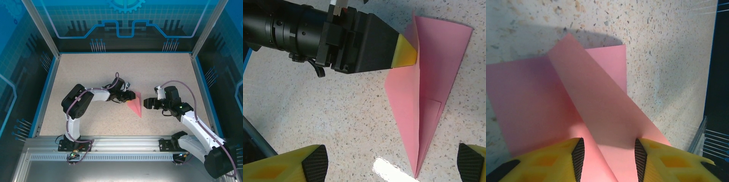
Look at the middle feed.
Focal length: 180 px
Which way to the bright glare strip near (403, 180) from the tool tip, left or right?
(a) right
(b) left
(a)
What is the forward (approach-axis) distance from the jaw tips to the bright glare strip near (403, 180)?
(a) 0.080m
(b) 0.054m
(a)
